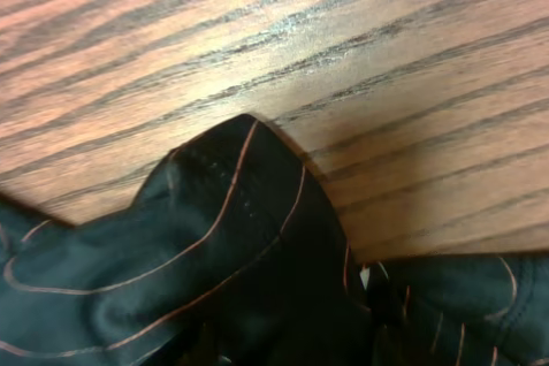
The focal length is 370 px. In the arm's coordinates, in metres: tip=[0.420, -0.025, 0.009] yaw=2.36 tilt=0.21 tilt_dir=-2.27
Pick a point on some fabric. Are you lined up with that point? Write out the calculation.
Fabric: pixel (189, 305)
Going straight down, the gripper lands at: (291, 342)
Offset right in the picture ≈ -0.025 m
Offset up in the picture ≈ 0.010 m
Picture right, in the arm's axes = (cos(yaw), sin(yaw)) = (cos(2.36), sin(2.36)) = (-0.710, 0.704)
Picture up, in the arm's axes = (-sin(yaw), cos(yaw)) = (-0.704, -0.710)
Move = offset right × picture right + offset up × picture up = -0.025 × (-0.710, 0.704) + 0.010 × (-0.704, -0.710) = (0.011, -0.025) m
Goal = tip + move = (0.420, -0.025) + (0.011, -0.025) = (0.431, -0.050) m
Length of the move = √(0.011² + (-0.025)²) = 0.027 m
Lined up (within 0.02 m)? 0.027 ≥ 0.02, so no
